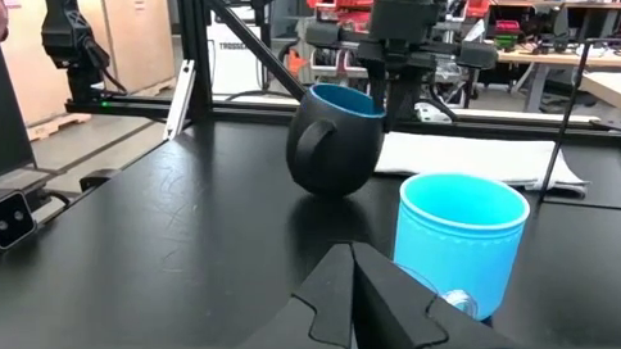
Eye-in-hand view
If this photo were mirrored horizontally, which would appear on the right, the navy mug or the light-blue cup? the navy mug
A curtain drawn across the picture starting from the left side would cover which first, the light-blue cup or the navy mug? the navy mug
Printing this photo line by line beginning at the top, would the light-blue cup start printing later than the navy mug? yes
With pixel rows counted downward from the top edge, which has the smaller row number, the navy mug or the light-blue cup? the navy mug
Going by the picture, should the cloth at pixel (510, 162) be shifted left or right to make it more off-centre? right
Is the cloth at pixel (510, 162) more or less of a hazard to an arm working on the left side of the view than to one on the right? less
